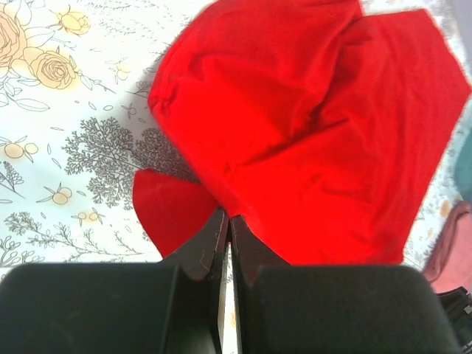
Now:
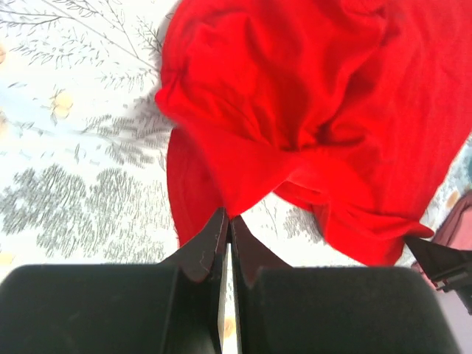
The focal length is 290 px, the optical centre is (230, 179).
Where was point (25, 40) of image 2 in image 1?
[105, 17]
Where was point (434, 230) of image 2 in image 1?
[434, 239]
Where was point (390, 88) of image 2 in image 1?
[372, 80]
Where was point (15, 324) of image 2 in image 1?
on the gripper
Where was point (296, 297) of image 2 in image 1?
on the gripper
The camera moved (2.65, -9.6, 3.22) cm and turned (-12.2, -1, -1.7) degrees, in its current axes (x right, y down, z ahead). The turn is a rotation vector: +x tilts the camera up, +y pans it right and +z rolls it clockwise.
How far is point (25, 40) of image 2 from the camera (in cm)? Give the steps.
In image 1: (105, 17)
Lens distortion: small
Without the rotation = (105, 17) rotated by (12.2, 1, 1.7) degrees = (98, -79)
Parallax in y = -79 - 40 = -119 px
Pixels from centre = -79 - 179 = -258 px
Depth = (focal length * move down - pixels from centre * move ahead) / parallax = (290 * (-9.6) - (-258) * 3.22) / (-119) = (-2784 - (-830.76)) / (-119) = -1953.24 / (-119) = 16.4 cm
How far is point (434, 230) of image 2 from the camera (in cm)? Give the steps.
In image 1: (434, 239)
Lens distortion: small
Without the rotation = (434, 239) rotated by (12.2, 1, 1.7) degrees = (436, 183)
Parallax in y = 183 - 230 = -47 px
Pixels from centre = 183 - 179 = 4 px
Depth = (focal length * move down - pixels from centre * move ahead) / parallax = (290 * (-9.6) - 4 * 3.22) / (-47) = (-2784 - 12.88) / (-47) = -2796.88 / (-47) = 59.5 cm
